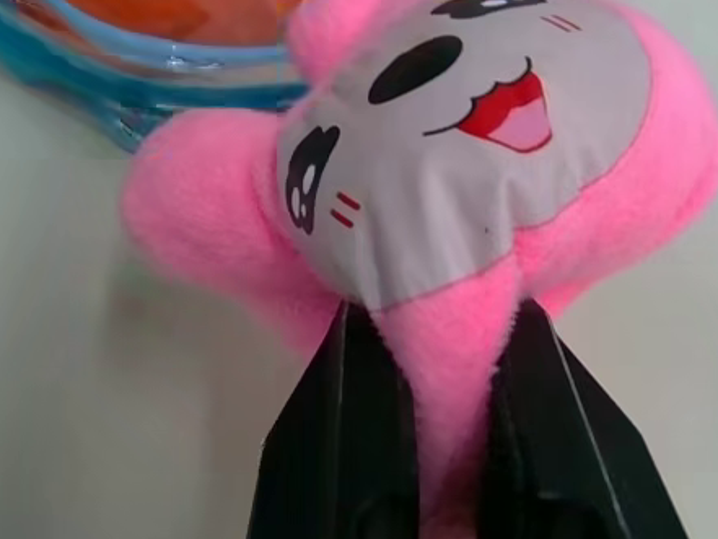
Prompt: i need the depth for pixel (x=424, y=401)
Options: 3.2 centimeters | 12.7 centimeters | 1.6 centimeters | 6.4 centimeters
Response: 6.4 centimeters

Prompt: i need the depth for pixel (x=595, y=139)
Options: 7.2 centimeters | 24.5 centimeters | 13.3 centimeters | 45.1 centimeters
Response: 7.2 centimeters

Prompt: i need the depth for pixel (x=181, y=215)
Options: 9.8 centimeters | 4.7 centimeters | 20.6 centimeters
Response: 9.8 centimeters

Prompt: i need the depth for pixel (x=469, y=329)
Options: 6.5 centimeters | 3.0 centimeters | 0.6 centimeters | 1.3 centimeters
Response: 6.5 centimeters

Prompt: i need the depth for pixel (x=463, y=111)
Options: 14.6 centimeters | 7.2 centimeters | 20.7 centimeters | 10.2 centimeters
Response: 7.2 centimeters

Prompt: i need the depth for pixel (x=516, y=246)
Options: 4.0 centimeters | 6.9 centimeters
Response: 6.9 centimeters

